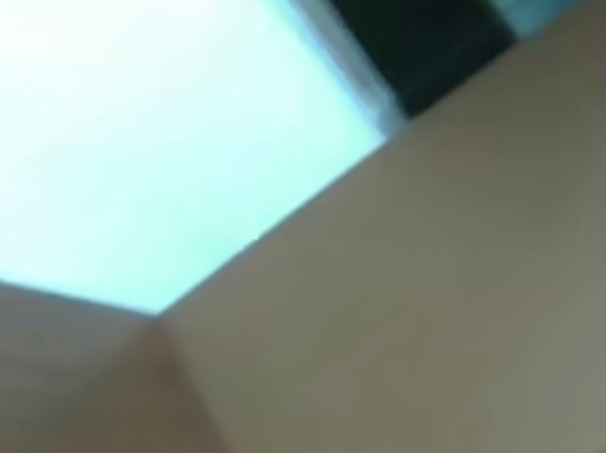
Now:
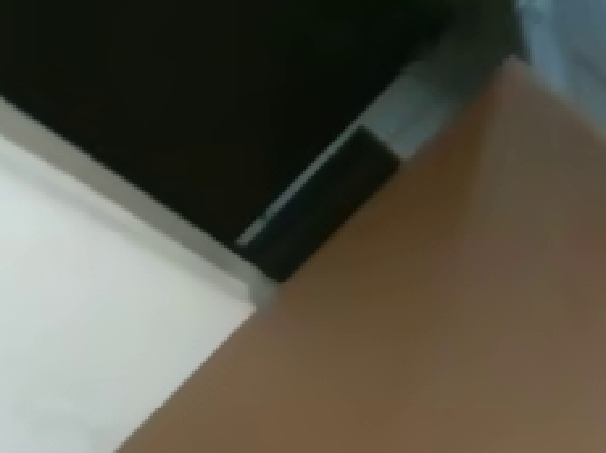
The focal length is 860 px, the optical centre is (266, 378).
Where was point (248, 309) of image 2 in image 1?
[375, 137]
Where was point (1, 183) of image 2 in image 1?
out of view
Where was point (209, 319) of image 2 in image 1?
[340, 143]
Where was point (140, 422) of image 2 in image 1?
[246, 244]
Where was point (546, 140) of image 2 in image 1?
out of view
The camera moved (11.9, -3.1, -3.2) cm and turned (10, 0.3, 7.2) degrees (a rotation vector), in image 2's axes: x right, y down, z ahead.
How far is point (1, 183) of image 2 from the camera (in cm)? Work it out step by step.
In image 1: out of view, so can't triangulate
Estimated depth ≈ 63.2 cm
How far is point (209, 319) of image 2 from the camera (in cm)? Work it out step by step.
In image 1: (340, 143)
Lens distortion: small
With the camera's turn undone = (340, 143) rotated by (-10, -0.3, -7.2) degrees = (313, 291)
Shift in x = 313 − 209 = 104 px
Pixels from centre = 313 − 266 = 47 px
Depth = (focal length × move right − pixels from centre × move ahead) / shift = (860 × 11.9 − 47 × (-3.2)) / 104 = (10234 − (-150.4)) / 104 = 10384.4 / 104 = 99.8 cm
